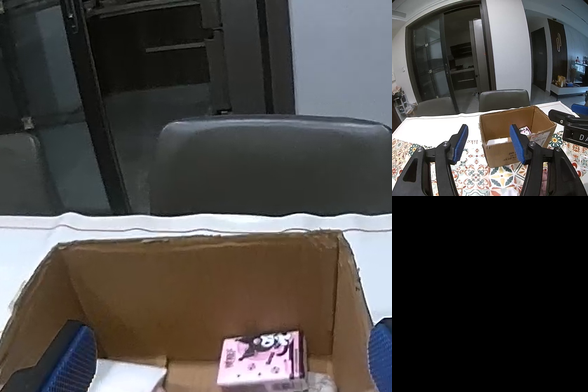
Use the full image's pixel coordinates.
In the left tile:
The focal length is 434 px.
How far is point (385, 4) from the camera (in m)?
1.109
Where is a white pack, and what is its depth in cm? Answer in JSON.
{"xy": [123, 379], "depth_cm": 31.3}
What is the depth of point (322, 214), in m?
0.601
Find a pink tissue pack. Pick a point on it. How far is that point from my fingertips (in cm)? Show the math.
Where the fingertips would meet: pixel (234, 326), depth: about 12.9 cm
Pink tissue pack: pixel (264, 360), depth: about 33.1 cm
Forward = object depth - fingertip depth = 33.1 - 12.9 = 20.2 cm
Right of the fingertips: about 2.5 cm
Down from the fingertips: about 8.7 cm
Distance = sqrt(forward^2 + right^2 + down^2) = sqrt(20.2^2 + 2.5^2 + 8.7^2) = 22.1 cm
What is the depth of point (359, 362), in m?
0.252
